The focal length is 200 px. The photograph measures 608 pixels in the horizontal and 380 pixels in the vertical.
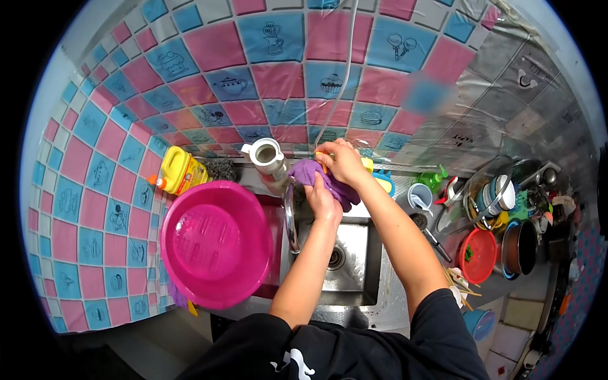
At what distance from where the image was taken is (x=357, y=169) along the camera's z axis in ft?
1.198

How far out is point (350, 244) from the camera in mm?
795

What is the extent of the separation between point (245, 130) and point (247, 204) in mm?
268

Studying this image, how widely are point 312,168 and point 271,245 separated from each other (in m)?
0.394

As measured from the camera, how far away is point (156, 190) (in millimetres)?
526

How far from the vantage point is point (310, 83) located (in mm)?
313

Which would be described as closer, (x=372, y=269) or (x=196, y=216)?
(x=196, y=216)

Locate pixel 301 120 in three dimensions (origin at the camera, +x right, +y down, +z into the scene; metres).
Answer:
(-0.039, -0.166, 0.440)

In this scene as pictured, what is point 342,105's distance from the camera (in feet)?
1.233

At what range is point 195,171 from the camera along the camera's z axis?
0.589 meters

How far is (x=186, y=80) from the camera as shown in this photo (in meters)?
0.275

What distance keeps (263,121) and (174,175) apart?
1.113 feet

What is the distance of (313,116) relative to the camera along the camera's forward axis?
42.1 centimetres

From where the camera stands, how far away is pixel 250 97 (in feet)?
1.162

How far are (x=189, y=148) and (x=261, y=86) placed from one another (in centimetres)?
43.3

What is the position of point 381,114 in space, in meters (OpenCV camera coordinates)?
(0.143, -0.171, 0.395)

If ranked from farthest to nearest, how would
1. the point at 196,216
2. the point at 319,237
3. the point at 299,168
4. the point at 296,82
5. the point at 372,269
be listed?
the point at 372,269 → the point at 196,216 → the point at 299,168 → the point at 319,237 → the point at 296,82

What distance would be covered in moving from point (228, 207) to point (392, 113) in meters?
0.632

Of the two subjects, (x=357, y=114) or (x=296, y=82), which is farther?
(x=357, y=114)

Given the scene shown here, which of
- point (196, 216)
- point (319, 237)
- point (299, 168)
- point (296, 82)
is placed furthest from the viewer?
point (196, 216)

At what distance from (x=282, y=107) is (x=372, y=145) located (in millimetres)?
284

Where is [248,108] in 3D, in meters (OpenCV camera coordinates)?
(-0.157, -0.188, 0.395)

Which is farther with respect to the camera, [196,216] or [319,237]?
[196,216]
